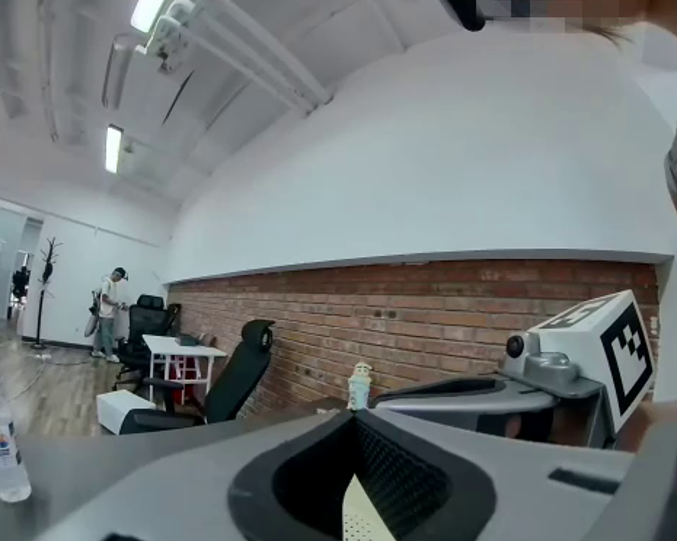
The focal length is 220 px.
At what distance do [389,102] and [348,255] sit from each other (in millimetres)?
995

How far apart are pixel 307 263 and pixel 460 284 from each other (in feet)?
2.473

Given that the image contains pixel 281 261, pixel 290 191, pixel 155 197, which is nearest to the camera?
pixel 281 261

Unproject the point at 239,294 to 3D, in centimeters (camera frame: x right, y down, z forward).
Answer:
(-84.8, 19.1, 179.8)

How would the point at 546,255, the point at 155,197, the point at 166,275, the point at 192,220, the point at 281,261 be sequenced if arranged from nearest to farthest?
1. the point at 546,255
2. the point at 281,261
3. the point at 192,220
4. the point at 166,275
5. the point at 155,197

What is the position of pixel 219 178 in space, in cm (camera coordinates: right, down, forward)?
(-159.5, -127.6, 273.8)

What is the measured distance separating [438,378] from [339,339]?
0.513m

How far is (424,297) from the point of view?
879 mm

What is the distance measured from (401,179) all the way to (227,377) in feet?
4.568

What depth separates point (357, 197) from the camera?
1.084 meters

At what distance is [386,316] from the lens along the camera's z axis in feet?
3.145

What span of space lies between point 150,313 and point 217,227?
1530mm

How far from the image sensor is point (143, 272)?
3.446 metres

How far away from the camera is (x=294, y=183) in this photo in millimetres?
1472

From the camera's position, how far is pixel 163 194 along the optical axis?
3.777 meters

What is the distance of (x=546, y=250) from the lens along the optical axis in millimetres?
554

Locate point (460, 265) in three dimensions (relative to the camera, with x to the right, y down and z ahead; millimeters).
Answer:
(493, -31, 825)

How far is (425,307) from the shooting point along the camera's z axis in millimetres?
862

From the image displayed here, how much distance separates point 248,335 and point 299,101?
5.912 ft

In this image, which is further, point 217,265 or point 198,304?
point 198,304

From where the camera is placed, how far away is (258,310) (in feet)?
5.139

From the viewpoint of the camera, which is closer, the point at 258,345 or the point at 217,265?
the point at 258,345
